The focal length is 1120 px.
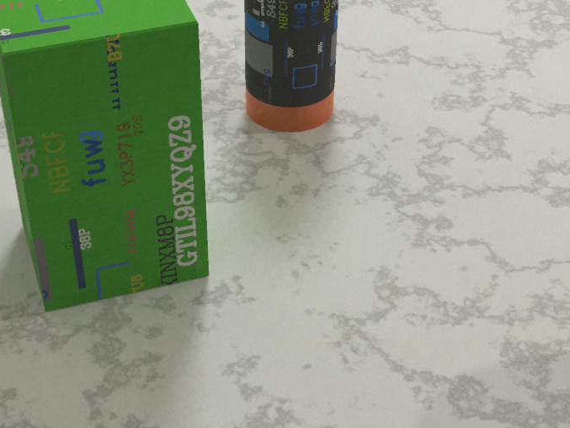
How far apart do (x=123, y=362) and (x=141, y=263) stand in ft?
0.143

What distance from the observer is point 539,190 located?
529 millimetres

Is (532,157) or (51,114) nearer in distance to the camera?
(51,114)

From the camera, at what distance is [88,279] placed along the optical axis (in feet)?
1.504

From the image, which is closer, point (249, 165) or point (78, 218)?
point (78, 218)

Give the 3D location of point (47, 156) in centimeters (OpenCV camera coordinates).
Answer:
(-8.8, -2.1, 41.5)

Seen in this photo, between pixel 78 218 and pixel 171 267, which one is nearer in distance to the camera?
pixel 78 218

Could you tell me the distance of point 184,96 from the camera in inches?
16.51

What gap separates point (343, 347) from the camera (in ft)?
1.474

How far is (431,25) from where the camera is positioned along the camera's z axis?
2.123 ft

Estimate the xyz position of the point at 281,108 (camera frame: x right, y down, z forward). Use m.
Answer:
(-0.002, -0.052, 0.555)

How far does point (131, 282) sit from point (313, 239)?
0.085m

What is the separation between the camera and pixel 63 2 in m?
0.411

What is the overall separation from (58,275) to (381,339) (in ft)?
0.436

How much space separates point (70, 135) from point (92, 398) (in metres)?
0.100

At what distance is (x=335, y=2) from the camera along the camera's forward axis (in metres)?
0.533

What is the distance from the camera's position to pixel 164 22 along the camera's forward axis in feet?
1.316
